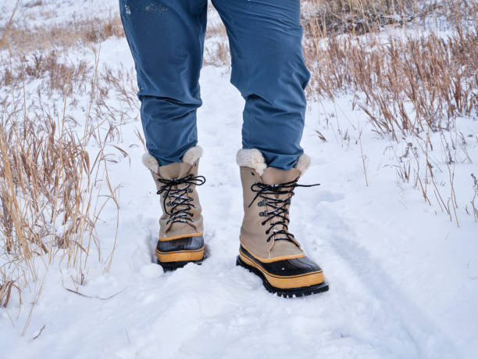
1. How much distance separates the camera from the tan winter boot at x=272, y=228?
~902 mm
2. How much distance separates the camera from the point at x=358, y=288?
~843 mm
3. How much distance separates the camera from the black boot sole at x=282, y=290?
~851 mm
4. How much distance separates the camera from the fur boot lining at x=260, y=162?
~855 mm
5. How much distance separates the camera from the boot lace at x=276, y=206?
~900 mm
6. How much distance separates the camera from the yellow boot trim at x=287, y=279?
~849 mm
